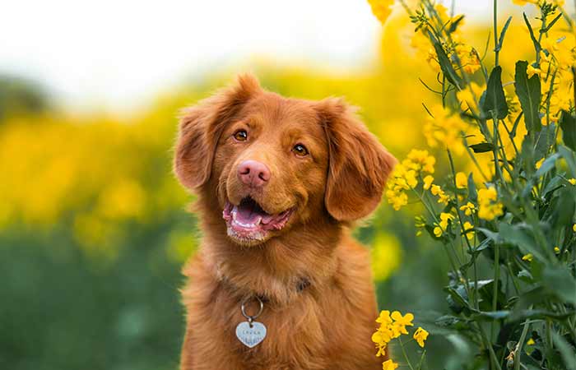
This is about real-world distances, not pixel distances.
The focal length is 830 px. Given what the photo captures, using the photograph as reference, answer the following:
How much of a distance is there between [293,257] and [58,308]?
369 cm

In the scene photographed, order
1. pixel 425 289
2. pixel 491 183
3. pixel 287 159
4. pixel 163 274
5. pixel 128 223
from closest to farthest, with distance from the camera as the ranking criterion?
pixel 491 183, pixel 287 159, pixel 425 289, pixel 163 274, pixel 128 223

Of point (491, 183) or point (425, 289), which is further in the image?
point (425, 289)

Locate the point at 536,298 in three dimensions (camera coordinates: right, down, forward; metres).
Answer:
(0.63, 0.29, 2.11)

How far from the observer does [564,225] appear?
94.3 inches

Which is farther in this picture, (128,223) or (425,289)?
(128,223)

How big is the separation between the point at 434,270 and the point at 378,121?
1945 millimetres

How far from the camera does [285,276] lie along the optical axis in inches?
145

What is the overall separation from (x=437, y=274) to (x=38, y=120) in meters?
9.25

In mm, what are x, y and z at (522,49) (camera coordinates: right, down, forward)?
(1286, -743, 4535)

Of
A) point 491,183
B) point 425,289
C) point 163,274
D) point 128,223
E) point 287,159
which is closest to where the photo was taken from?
point 491,183

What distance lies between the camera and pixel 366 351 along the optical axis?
138 inches

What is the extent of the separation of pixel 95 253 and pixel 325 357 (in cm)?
415

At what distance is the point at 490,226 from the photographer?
2.70 metres

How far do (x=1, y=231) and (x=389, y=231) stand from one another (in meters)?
4.67

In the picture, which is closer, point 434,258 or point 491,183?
point 491,183

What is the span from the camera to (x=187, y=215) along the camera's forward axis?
707 centimetres

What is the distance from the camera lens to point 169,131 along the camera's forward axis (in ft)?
28.8

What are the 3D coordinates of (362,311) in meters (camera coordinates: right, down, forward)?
(0.33, 0.55, 3.62)

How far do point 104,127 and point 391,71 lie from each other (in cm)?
364

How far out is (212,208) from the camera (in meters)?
3.77

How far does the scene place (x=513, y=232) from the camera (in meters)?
2.12

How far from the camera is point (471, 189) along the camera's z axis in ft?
8.77
